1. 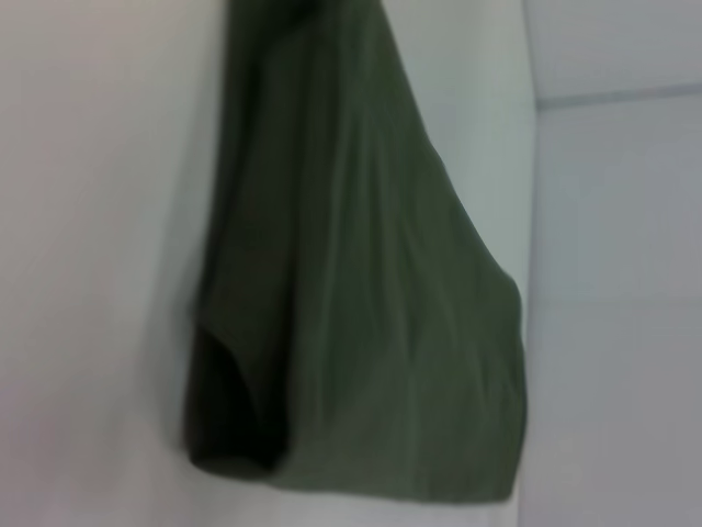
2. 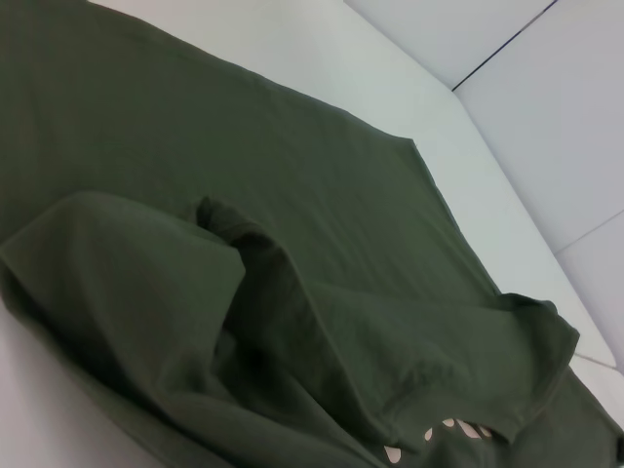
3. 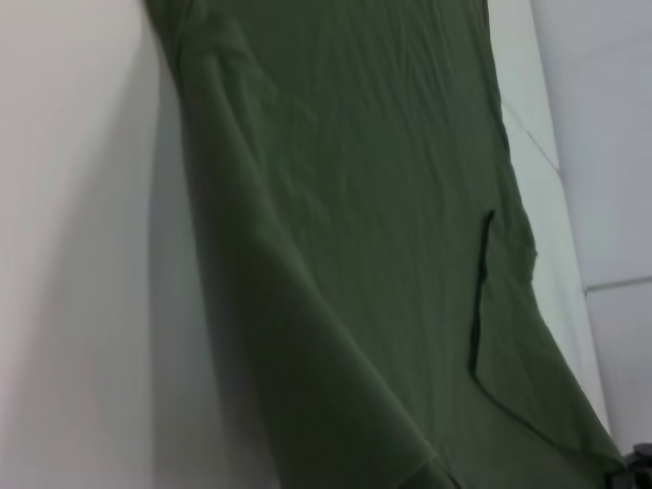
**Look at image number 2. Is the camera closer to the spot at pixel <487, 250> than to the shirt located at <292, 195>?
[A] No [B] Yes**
A

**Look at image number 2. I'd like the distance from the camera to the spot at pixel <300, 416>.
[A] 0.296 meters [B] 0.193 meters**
A

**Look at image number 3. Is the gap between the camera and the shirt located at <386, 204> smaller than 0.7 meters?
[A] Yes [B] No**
A

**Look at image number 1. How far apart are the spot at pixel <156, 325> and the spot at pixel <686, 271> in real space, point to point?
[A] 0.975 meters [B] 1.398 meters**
A

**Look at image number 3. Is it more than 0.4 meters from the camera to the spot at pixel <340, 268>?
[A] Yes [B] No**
B

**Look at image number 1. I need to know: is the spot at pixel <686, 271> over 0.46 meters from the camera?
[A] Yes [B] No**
A

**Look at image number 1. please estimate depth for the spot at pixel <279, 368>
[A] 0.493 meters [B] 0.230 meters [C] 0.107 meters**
B

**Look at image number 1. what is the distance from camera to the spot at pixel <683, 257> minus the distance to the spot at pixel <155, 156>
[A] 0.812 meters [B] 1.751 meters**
A

